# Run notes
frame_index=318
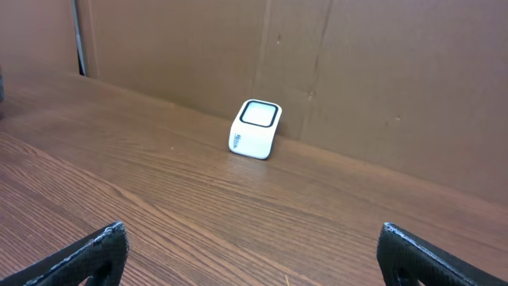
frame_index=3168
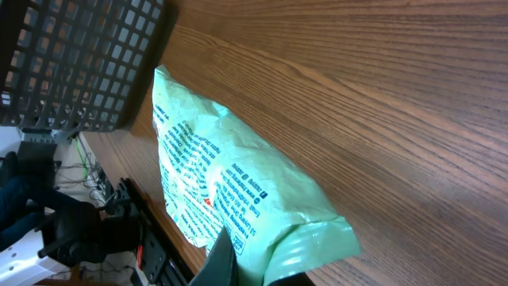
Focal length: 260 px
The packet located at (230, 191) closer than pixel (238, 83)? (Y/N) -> Y.
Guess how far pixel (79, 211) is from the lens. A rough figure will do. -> Roughly 40 cm.
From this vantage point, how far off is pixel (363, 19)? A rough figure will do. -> Depth: 31 cm.
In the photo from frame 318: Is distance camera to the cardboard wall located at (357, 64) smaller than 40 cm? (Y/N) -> N.
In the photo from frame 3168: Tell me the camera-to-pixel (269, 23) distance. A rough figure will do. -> It's roughly 41 cm from the lens.
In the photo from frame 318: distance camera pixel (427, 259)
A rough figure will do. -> Looks like 7 cm.
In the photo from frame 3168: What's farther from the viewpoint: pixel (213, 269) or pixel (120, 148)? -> That's pixel (120, 148).
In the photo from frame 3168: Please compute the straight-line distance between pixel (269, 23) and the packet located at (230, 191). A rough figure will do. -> Roughly 38 cm in a straight line.
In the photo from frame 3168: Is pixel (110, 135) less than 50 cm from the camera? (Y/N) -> N.
